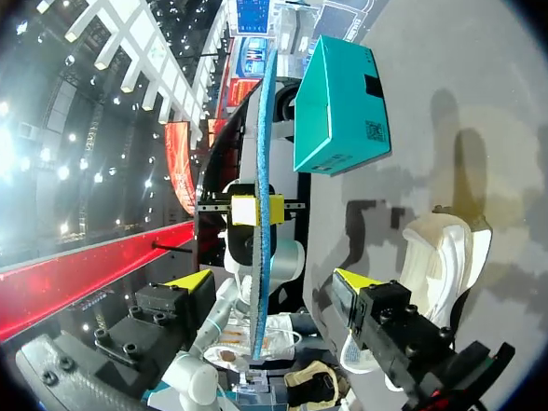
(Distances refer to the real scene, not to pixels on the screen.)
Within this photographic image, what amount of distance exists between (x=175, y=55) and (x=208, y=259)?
7.102 m

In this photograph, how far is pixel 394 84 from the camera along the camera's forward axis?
29.8cm

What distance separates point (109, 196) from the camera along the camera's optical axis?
160.07 inches

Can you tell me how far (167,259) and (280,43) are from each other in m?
8.414

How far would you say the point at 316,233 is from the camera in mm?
856

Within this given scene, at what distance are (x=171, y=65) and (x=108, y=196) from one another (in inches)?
189.44

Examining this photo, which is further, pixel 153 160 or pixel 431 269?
pixel 153 160

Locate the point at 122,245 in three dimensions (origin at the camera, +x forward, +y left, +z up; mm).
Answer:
(4511, 4472, -1211)

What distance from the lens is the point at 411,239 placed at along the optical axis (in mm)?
166

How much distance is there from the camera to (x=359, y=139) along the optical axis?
1.112ft

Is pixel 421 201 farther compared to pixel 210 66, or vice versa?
pixel 210 66

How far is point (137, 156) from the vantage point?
4.915 m

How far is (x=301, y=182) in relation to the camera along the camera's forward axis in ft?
8.866

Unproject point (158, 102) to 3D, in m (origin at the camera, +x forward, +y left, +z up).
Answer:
(5.206, 3.906, 3.487)

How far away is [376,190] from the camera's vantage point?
1.342ft

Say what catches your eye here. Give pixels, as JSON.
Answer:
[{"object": "insole", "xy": [261, 145]}]

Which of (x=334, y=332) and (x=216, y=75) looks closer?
(x=334, y=332)

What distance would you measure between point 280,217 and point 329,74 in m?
0.342
